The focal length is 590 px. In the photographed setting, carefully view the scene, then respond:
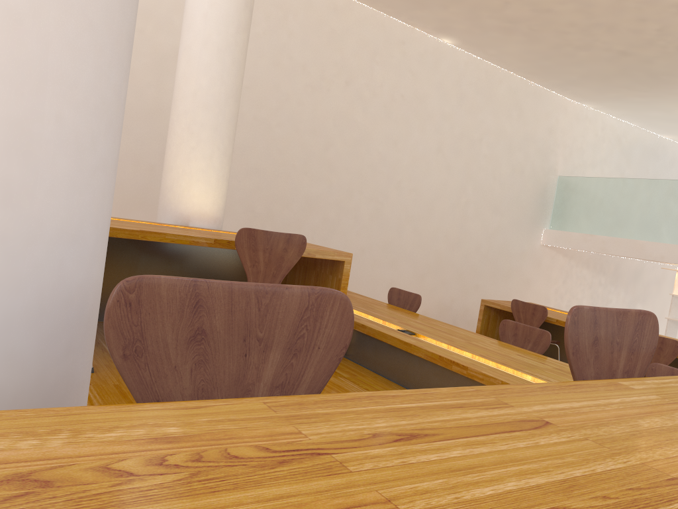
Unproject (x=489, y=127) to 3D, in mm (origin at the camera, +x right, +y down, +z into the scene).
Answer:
(1911, -1608, 7447)

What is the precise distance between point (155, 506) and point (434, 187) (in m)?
6.88

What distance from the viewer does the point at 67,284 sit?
34.1 inches

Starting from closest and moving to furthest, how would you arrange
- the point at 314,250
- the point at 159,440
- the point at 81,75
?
1. the point at 159,440
2. the point at 81,75
3. the point at 314,250

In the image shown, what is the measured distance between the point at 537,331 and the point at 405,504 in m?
3.37

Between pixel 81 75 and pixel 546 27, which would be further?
pixel 546 27

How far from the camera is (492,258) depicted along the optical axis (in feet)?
25.6

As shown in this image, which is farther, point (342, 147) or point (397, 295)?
point (342, 147)

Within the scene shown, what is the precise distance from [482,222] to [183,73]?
16.1 feet

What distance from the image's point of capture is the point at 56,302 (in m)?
0.85

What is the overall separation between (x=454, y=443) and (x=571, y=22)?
623 centimetres

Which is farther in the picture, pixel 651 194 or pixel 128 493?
pixel 651 194

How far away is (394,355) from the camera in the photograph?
3.09m

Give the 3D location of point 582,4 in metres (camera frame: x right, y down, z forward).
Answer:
(2.25, -2.31, 5.44)

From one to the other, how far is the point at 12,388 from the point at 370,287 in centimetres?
599

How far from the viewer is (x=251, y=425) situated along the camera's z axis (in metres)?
0.55

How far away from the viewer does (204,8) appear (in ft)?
11.8

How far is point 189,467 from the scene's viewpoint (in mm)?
442

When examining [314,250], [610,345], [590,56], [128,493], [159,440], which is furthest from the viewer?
[590,56]

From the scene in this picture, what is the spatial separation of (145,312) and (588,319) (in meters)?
1.01

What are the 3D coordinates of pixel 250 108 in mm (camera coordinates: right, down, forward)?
(-849, -1403, 5642)

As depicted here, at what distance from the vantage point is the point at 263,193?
5.84 m

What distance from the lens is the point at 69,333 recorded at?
2.92 feet
